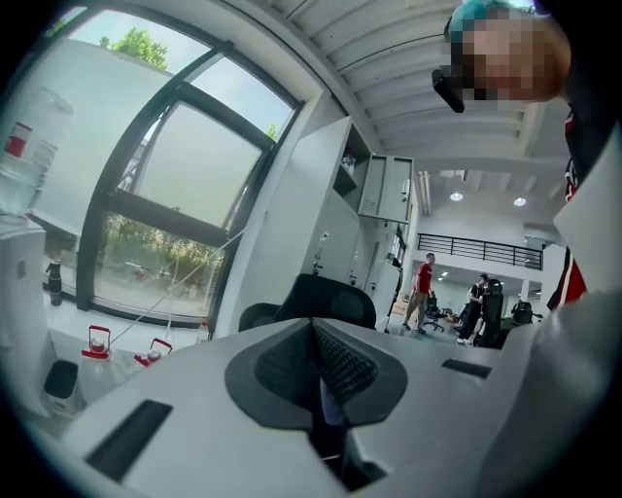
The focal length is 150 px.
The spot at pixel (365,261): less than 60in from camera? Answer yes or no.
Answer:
Yes.
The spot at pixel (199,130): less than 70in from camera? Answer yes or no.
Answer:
Yes.
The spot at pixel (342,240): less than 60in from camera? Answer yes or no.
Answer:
Yes.
